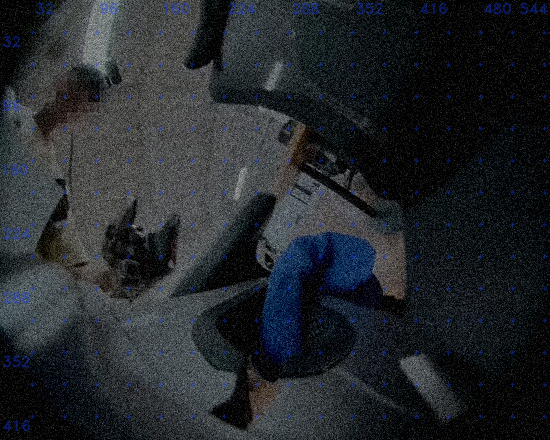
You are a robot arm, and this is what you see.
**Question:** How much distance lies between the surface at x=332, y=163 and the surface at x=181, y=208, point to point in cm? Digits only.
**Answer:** 361

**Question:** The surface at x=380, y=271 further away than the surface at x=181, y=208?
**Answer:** no

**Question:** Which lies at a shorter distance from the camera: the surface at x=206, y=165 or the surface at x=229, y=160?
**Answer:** surface at x=206, y=165

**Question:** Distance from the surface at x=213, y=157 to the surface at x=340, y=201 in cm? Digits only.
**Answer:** 307

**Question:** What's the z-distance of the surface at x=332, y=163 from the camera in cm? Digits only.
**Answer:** 145

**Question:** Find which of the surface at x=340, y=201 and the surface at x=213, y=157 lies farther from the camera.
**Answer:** surface at x=213, y=157

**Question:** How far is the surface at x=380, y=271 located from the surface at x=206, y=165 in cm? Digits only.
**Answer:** 385

